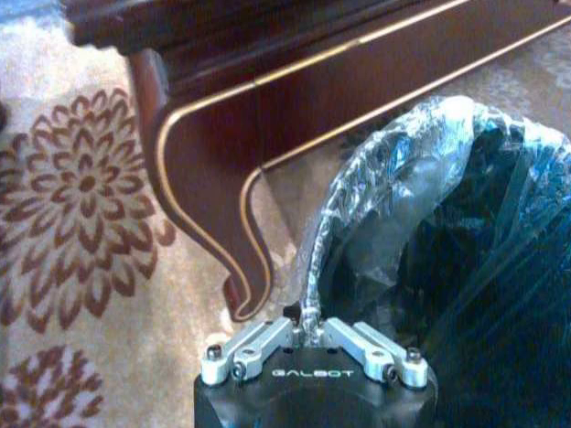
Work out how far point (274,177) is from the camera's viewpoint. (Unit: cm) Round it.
78 centimeters
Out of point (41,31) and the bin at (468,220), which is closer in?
the bin at (468,220)
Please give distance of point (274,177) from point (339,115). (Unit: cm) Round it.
42 centimeters
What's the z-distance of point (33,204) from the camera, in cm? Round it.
76 centimeters
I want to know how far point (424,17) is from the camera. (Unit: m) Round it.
0.34 meters
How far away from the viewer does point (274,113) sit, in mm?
327 millimeters
